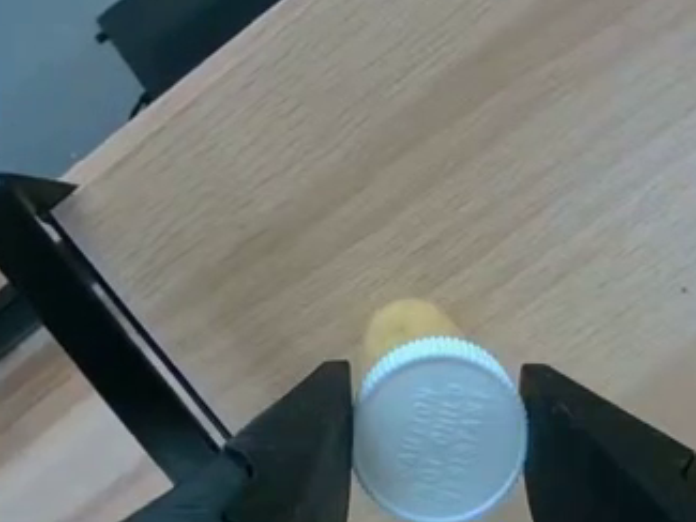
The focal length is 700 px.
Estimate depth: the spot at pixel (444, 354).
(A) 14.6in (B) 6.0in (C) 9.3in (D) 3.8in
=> (D) 3.8in
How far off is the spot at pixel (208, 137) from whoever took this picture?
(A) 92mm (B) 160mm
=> (B) 160mm
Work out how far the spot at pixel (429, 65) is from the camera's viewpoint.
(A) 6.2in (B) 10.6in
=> (A) 6.2in
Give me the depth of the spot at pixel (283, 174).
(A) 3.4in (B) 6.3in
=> (B) 6.3in
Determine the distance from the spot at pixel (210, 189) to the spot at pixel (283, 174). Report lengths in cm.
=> 1.7cm
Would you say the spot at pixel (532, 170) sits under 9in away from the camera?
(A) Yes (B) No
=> (A) Yes
